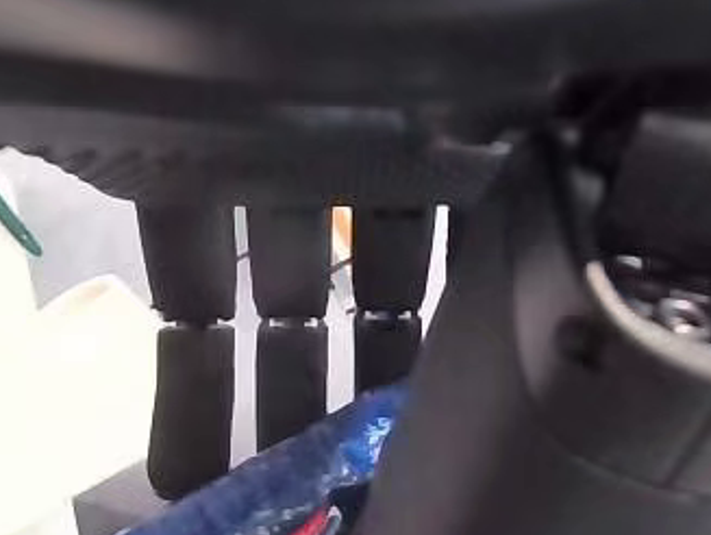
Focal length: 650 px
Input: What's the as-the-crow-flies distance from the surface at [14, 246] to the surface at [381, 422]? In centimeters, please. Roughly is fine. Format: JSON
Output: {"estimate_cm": 59}
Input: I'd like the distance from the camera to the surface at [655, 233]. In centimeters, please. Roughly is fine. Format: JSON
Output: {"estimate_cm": 6}
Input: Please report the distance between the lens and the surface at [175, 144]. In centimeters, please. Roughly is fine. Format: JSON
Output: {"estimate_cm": 6}
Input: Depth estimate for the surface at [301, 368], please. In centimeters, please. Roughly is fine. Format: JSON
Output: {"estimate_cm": 15}
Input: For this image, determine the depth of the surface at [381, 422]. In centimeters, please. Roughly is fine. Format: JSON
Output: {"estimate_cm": 12}
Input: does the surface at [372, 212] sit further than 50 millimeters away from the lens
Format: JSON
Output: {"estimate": true}
